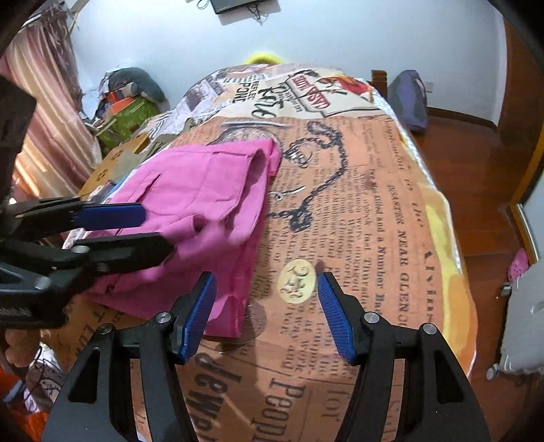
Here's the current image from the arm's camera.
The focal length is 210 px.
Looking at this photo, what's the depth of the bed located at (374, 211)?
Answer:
roughly 19 centimeters
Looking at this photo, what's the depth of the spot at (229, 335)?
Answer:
roughly 12 centimeters
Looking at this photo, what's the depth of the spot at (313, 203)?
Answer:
roughly 22 centimeters
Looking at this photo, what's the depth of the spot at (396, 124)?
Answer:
roughly 30 centimeters
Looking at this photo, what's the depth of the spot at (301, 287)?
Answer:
roughly 16 centimeters
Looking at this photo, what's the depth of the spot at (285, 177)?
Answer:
roughly 27 centimeters
